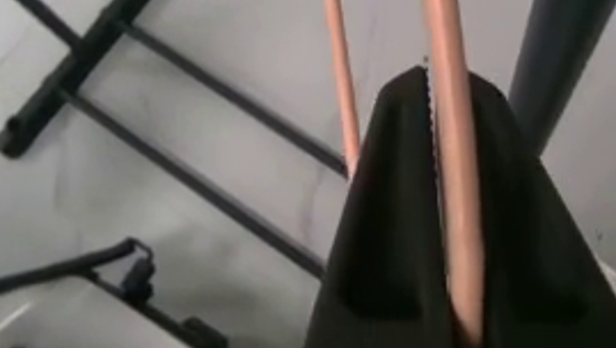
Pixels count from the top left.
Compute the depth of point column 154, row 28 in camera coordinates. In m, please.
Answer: 1.236 m
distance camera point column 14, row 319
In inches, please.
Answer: 34.0 in
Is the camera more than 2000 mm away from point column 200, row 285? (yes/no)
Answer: no
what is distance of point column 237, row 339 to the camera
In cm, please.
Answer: 109.8 cm
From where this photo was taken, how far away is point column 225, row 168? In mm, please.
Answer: 1161 mm
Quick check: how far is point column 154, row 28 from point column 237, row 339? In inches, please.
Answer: 20.5 in
